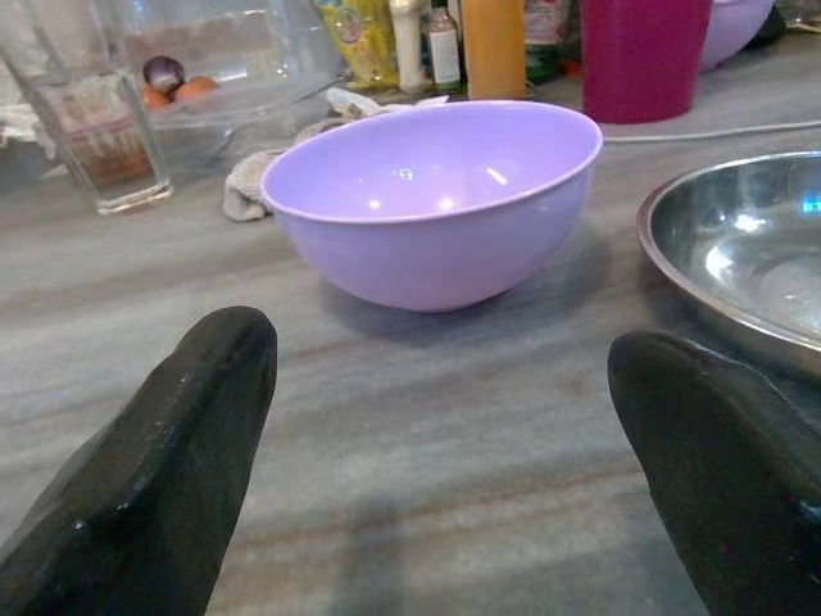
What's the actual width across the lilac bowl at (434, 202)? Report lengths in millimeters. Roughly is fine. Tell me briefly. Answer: Just about 114 millimeters.
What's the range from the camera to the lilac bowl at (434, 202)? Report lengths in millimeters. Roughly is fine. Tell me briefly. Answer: Roughly 273 millimeters from the viewpoint.
